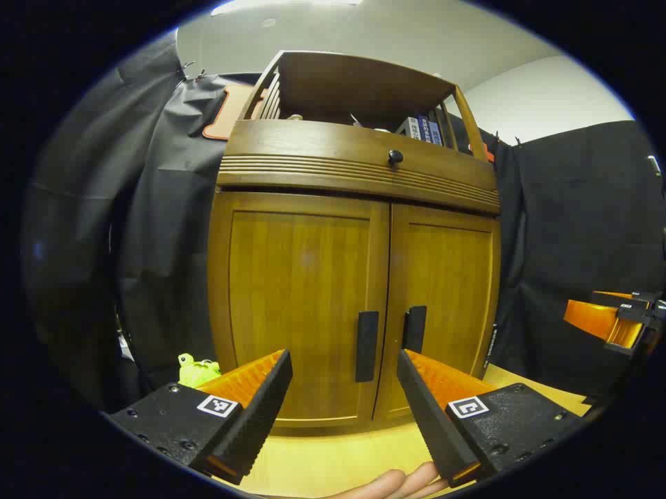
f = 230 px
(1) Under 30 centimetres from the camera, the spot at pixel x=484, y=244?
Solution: No
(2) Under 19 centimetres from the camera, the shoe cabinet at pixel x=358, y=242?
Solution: No
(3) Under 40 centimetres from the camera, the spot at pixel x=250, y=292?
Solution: Yes
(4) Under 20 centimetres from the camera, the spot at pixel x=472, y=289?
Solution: No
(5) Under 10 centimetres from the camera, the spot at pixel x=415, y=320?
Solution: No
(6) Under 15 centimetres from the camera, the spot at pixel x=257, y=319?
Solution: No
